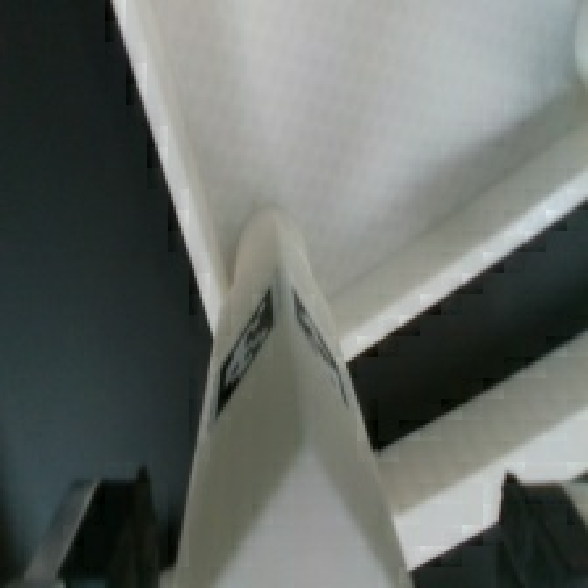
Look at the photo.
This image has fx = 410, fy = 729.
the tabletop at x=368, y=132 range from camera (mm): 185
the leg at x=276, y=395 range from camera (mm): 75
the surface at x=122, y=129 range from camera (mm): 174
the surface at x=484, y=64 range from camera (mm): 185
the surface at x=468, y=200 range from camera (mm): 198
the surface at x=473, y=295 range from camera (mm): 210
